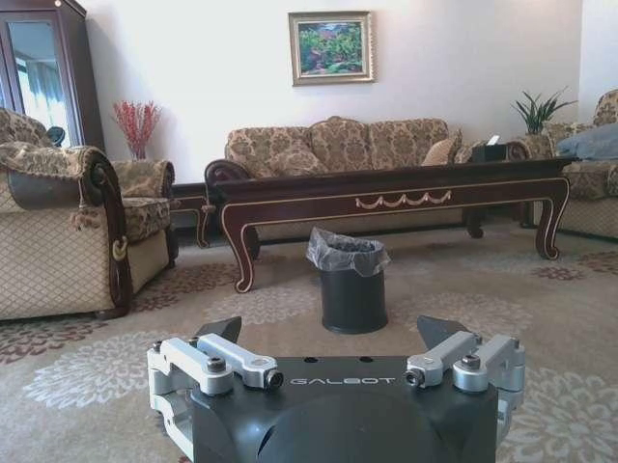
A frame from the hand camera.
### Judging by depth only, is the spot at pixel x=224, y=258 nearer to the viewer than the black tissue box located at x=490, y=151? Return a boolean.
false

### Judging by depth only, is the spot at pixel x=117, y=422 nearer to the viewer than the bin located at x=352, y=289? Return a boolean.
true

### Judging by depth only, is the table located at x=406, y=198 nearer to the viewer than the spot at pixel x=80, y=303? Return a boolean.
false

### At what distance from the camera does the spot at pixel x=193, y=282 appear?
From where the picture was taken, the spot at pixel x=193, y=282 is about 199.8 centimetres away.

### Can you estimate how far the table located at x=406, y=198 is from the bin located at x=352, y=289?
The segment joining the bin located at x=352, y=289 and the table located at x=406, y=198 has a length of 74.3 centimetres.

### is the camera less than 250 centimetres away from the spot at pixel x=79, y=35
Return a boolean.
false

